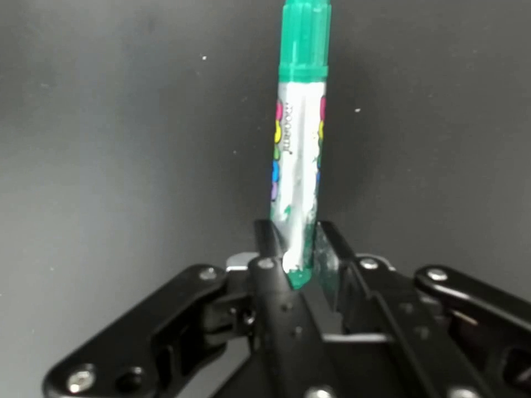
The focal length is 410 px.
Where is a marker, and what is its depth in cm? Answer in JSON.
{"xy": [301, 127], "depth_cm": 15.0}
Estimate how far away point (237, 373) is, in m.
0.087
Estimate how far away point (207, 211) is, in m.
0.190
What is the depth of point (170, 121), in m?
0.175
